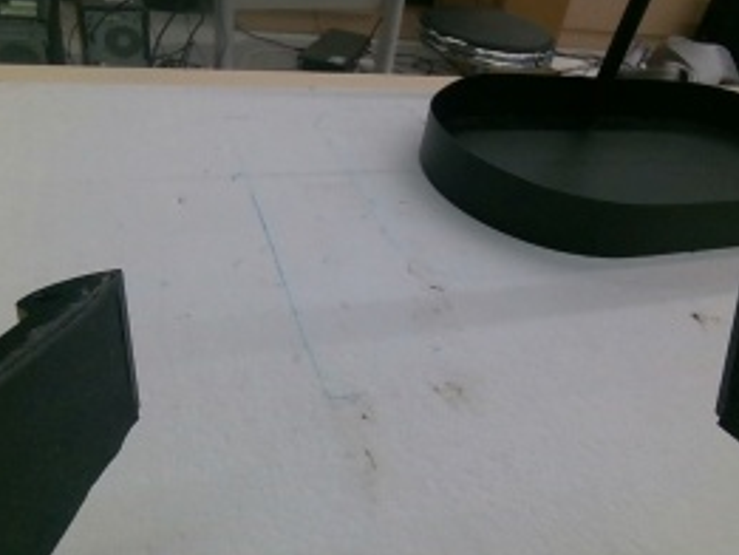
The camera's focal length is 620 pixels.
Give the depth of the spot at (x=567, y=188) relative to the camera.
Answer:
~34.8 centimeters
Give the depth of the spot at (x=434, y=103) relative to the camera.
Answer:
~33.4 centimeters
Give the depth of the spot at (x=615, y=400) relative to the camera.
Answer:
~21.6 centimeters
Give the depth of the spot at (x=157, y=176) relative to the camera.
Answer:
~28.7 centimeters
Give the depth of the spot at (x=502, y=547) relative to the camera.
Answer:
~16.2 centimeters
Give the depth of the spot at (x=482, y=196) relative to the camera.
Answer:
~29.4 centimeters
